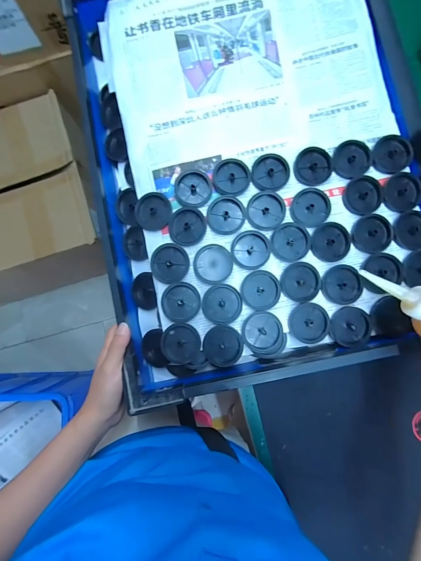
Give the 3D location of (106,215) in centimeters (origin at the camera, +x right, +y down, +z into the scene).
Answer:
(-14.1, -8.8, 39.6)

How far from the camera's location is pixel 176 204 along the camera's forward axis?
16.52 inches

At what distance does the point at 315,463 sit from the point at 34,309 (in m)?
1.261

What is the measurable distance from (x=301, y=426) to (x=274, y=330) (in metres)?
0.156

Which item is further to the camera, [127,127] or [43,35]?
[43,35]

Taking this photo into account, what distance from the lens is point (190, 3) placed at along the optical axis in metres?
0.426

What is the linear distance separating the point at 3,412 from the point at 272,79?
124.8 cm

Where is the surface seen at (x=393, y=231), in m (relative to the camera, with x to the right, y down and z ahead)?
(0.249, -0.066, 0.399)

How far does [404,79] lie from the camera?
0.399m

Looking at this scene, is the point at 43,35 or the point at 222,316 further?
the point at 43,35

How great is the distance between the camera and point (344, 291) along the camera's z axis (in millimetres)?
399

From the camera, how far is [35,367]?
1.219m

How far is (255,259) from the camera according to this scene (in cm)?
40.4

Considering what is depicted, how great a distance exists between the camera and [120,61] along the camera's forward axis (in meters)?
0.433

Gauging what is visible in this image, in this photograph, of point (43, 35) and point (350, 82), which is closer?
point (350, 82)

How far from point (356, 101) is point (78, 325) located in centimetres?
122.8

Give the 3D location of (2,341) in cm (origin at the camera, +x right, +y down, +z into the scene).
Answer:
(-92.2, 27.0, 129.8)

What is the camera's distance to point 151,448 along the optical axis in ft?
1.146

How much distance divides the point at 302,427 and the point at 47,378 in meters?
1.028

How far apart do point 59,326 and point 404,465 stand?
1.259 metres

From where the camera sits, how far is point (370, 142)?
41.5cm
